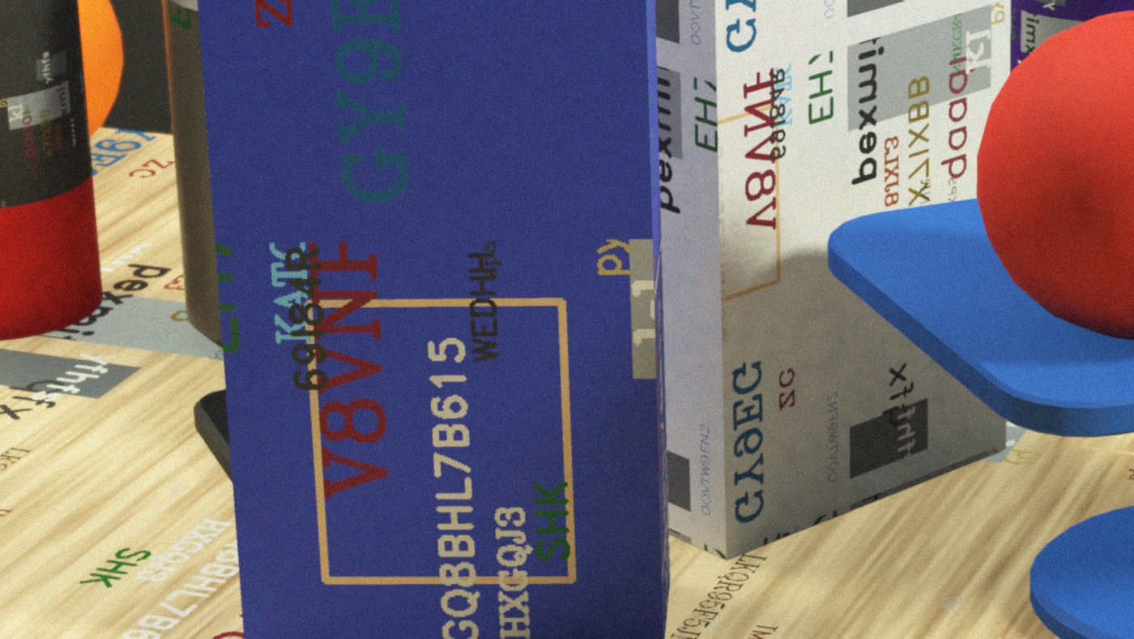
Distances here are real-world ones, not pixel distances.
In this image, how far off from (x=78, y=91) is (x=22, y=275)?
0.181 feet

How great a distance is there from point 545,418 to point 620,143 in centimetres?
6.8

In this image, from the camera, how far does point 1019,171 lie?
2.481 ft

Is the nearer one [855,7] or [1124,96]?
[1124,96]

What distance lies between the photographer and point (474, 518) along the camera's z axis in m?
0.830

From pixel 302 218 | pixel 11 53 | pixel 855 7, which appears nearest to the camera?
pixel 302 218

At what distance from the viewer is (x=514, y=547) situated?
83.2 cm

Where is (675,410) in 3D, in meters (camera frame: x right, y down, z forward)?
(0.027, 0.022, 0.885)

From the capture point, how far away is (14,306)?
1040 millimetres

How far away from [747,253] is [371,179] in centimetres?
10.6

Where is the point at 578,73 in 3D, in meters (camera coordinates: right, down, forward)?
(0.003, -0.054, 0.790)

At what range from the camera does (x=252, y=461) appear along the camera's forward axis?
82.9 centimetres

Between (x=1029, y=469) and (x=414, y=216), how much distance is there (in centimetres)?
20.8

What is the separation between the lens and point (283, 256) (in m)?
0.810

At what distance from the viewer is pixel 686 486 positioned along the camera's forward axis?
0.889 m

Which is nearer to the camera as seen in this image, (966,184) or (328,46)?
(328,46)

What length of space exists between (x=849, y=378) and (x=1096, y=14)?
12.1 centimetres

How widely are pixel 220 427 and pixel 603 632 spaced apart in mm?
159

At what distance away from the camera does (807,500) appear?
898 millimetres

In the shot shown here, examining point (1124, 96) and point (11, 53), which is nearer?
point (1124, 96)

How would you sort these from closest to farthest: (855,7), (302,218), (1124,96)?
(1124,96)
(302,218)
(855,7)

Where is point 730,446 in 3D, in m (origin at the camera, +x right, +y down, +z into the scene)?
(0.039, 0.031, 0.875)

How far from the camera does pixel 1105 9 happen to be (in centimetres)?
93.4
